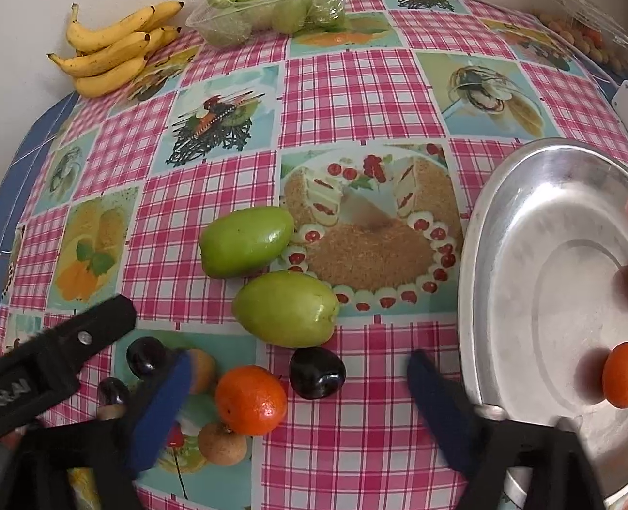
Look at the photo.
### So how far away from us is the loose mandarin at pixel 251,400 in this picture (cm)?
12.3 centimeters

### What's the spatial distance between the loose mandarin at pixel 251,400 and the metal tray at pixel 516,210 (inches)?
7.2 inches

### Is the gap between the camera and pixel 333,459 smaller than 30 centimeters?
yep

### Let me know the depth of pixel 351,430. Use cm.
13.4 centimeters

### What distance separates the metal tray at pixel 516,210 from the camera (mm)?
151 millimeters

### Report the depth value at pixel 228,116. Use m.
0.234 meters

